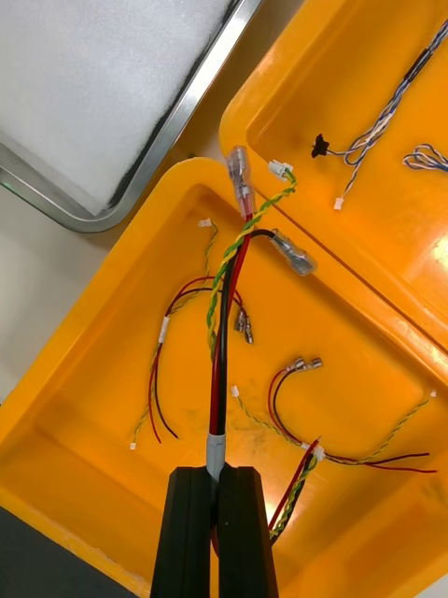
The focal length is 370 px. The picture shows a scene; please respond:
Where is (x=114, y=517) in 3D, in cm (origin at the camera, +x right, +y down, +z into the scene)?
(-9.0, 19.3, 32.2)

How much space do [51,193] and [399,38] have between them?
259mm

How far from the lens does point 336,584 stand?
0.33 metres

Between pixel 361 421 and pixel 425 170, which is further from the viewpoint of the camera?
pixel 361 421

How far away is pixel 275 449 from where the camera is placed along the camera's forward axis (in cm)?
32.9

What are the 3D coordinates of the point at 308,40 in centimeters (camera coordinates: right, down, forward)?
(4.8, -13.4, 19.0)

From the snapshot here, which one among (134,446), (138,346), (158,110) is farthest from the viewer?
(134,446)

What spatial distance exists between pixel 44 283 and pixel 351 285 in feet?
0.79

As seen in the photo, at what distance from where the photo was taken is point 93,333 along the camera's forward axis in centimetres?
30.6

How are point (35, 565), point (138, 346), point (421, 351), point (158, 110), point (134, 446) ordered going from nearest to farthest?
point (421, 351), point (158, 110), point (138, 346), point (134, 446), point (35, 565)

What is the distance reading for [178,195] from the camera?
0.703 feet

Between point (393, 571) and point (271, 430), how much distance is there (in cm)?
14.3

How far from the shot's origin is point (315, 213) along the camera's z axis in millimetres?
213

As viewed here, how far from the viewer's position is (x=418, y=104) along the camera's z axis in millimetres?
250

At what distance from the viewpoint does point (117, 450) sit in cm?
34.0

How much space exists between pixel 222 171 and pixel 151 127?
86mm

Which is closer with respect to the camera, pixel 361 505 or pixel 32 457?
pixel 32 457

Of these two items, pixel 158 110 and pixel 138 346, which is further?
pixel 138 346

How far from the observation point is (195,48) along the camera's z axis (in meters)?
0.25

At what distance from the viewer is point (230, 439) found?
0.33 metres

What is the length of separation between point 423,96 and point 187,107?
0.529 ft

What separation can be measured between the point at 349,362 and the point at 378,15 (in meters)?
0.25

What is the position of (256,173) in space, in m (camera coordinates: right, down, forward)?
(0.023, -0.071, 0.209)
